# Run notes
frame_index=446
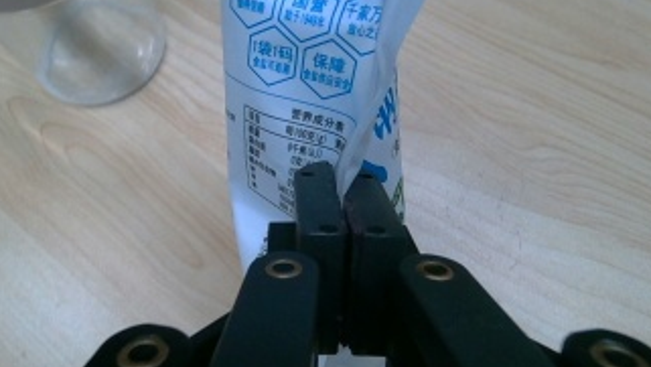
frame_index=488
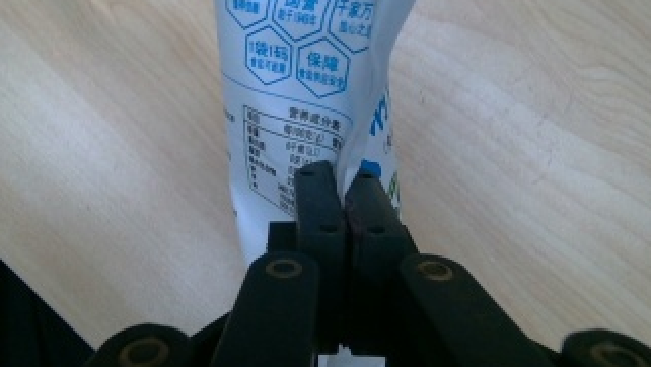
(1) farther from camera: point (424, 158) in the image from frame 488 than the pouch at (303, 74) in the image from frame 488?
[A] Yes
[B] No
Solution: [A] Yes
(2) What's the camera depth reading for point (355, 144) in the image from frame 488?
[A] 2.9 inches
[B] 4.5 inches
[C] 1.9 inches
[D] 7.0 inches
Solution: [B] 4.5 inches
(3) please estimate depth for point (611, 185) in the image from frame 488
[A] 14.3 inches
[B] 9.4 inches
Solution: [B] 9.4 inches
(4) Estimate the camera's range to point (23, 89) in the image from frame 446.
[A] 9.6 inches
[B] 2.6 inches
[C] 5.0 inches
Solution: [A] 9.6 inches
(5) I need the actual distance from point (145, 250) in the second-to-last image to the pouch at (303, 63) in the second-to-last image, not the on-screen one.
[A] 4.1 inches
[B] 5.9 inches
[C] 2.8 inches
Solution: [B] 5.9 inches
